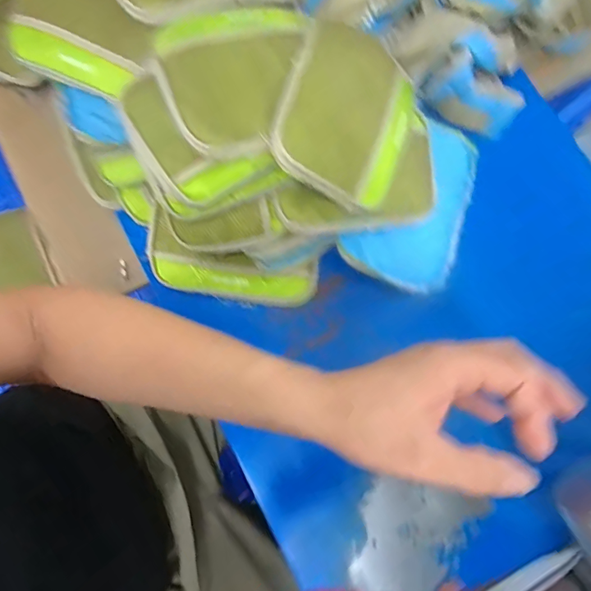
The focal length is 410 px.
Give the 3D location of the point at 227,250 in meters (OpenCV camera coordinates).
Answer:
(-0.072, -0.048, 0.428)

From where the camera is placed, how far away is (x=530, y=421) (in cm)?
23.1

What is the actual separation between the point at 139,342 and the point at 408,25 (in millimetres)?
481

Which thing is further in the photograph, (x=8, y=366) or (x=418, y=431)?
(x=8, y=366)

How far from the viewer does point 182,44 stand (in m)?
0.360

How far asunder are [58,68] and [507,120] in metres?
0.511

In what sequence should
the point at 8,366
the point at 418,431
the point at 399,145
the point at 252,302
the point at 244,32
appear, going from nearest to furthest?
the point at 418,431 < the point at 8,366 < the point at 244,32 < the point at 399,145 < the point at 252,302

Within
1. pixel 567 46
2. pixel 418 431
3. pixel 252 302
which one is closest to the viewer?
pixel 418 431

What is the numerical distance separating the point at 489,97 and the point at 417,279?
245mm

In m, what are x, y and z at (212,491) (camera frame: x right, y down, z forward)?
(-0.103, 0.245, 0.510)

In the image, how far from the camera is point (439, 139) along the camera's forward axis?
47.3 centimetres

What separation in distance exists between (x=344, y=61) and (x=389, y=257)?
0.204 meters

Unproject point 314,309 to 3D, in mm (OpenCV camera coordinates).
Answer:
(22, 16, 469)

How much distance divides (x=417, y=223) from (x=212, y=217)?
0.226 metres

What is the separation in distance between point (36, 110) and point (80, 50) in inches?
8.50

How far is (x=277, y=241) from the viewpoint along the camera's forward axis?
42.8 centimetres

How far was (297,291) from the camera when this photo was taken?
1.527 ft

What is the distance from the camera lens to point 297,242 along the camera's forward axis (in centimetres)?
43.4

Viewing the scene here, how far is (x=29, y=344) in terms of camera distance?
27.2 centimetres

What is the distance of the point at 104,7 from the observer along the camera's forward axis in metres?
0.415

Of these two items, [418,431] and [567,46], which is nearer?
[418,431]

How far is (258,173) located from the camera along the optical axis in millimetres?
385
